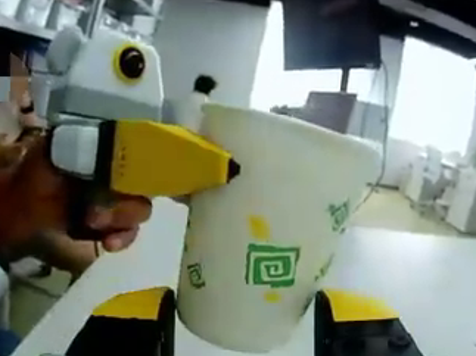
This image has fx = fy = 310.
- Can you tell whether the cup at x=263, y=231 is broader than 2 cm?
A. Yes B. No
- A
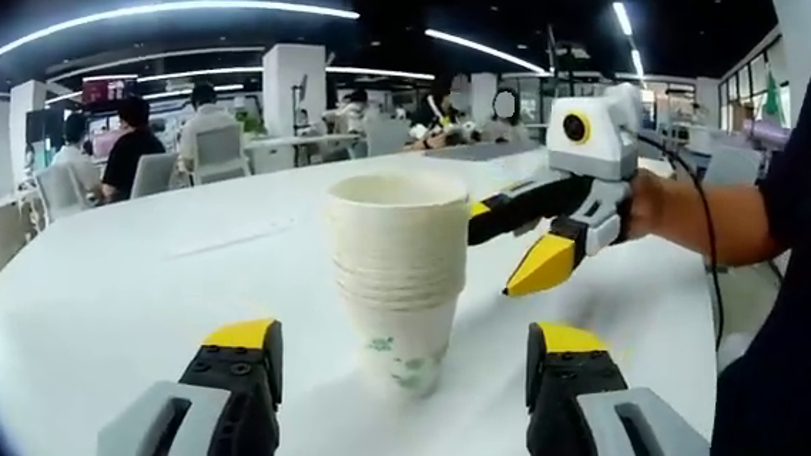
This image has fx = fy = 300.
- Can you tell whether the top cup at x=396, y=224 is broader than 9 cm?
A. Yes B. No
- B
